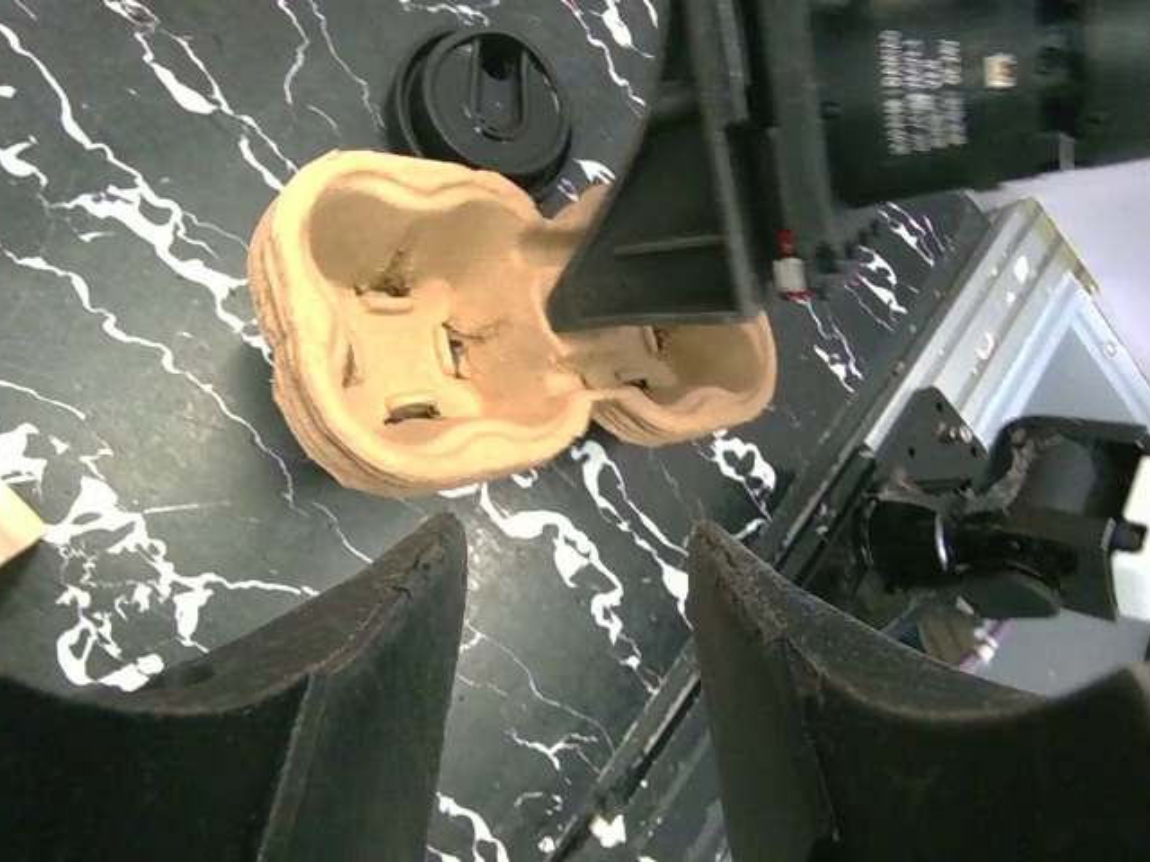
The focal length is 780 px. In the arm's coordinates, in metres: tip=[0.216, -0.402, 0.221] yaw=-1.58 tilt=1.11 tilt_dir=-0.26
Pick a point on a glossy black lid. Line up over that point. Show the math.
Glossy black lid: at (482, 101)
Where the gripper would land: (357, 554)
Gap right in the picture ≈ 0.037 m
Gap up in the picture ≈ 0.203 m
Picture right, in the arm's axes = (cos(yaw), sin(yaw)) = (cos(-1.58), sin(-1.58)) = (-0.009, -1.000)
Picture up, in the arm's axes = (-sin(yaw), cos(yaw)) = (1.000, -0.009)
Move = gap right * picture right + gap up * picture up = 0.037 * (-0.009, -1.000) + 0.203 * (1.000, -0.009) = (0.203, -0.039) m
Goal = tip + move = (0.216, -0.402) + (0.203, -0.039) = (0.419, -0.441) m
Length of the move = sqrt(0.203^2 + (-0.039)^2) = 0.207 m
Lined up before moving (within 0.02 m)? 0.207 >= 0.02, so no
